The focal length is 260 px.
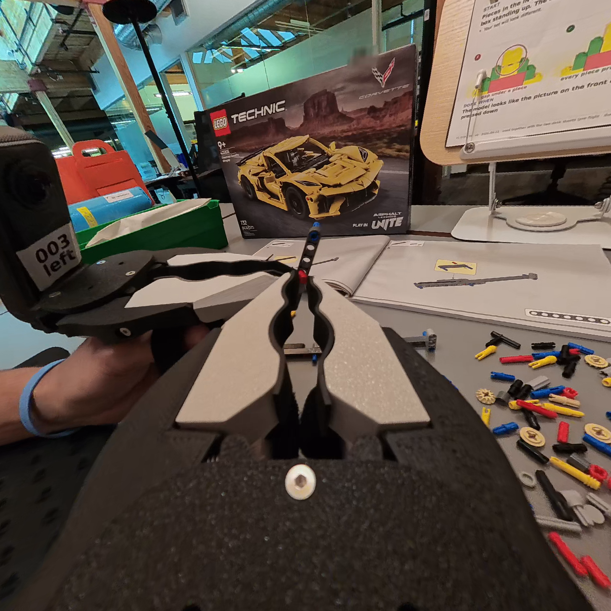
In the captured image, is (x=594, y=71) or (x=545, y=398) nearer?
(x=545, y=398)

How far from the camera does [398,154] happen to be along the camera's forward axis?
0.418 metres

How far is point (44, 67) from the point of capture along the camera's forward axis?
4.849 meters

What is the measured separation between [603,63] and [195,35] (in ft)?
20.513

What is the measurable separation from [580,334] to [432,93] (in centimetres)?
36.9

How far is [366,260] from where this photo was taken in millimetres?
391

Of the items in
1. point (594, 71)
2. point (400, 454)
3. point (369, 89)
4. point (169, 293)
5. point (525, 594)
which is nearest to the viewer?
point (525, 594)

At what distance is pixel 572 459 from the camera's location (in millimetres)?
153

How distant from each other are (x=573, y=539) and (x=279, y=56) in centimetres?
541.4

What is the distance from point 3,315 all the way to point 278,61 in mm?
5070

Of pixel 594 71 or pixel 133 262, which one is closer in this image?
pixel 133 262

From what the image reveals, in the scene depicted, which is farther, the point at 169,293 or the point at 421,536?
the point at 169,293

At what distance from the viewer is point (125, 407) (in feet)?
0.662

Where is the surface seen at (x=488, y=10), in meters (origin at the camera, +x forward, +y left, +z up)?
(0.319, -0.228, 0.368)

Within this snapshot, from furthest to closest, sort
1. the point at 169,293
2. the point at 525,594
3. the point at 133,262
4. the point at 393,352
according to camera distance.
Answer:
the point at 133,262 → the point at 169,293 → the point at 393,352 → the point at 525,594

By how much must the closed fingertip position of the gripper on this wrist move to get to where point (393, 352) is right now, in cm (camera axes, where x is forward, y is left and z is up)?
(-6.8, -3.0, -3.1)

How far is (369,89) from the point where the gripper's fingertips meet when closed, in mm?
402

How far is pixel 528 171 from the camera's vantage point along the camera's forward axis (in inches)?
107.75

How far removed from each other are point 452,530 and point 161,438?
0.062 meters

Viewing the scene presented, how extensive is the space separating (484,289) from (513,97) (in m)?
0.244

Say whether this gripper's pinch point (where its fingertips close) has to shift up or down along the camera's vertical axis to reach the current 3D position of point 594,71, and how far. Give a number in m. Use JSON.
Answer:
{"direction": "up", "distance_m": 0.236}

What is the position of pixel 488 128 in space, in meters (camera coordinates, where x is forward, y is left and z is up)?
(0.336, -0.240, 0.233)

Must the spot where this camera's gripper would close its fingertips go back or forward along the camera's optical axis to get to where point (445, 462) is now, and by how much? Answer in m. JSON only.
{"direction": "back", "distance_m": 0.096}

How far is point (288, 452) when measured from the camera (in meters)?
0.189

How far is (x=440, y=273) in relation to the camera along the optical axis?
1.137ft

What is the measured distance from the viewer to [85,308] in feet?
0.470

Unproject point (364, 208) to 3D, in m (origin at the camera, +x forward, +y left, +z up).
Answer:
(0.485, -0.112, 0.183)
